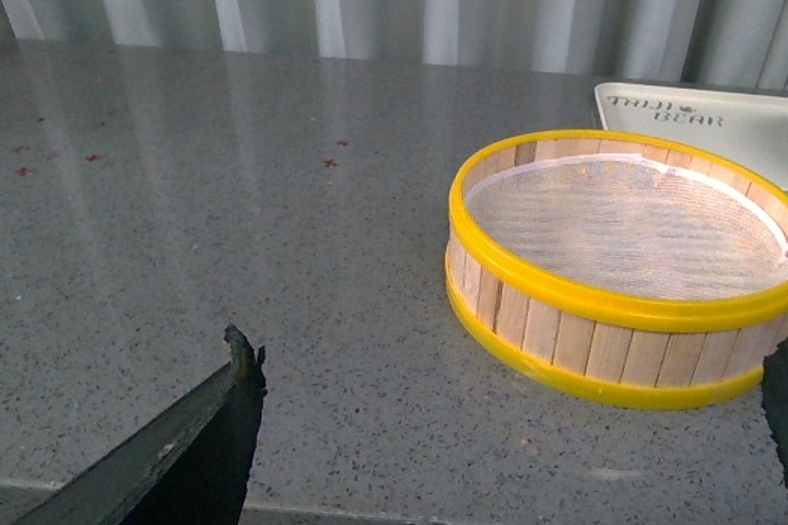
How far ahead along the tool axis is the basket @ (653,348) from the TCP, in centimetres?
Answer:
approximately 14.9 cm
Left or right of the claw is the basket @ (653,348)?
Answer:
right
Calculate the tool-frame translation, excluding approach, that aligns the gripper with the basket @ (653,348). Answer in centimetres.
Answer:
8.8 cm to the right, 11.6 cm down
